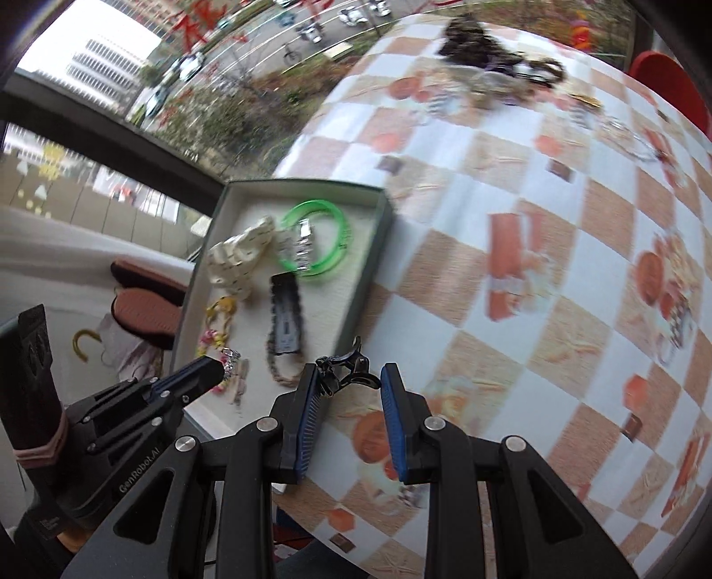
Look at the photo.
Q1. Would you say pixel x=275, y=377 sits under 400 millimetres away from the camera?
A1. Yes

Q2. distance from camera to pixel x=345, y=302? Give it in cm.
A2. 24.6 centimetres

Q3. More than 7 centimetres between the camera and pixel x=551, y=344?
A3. Yes

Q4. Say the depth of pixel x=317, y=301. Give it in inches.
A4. 10.1 inches

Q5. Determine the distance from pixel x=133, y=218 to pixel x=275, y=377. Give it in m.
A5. 3.543 metres

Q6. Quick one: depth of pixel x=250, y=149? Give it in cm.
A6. 222.2 centimetres

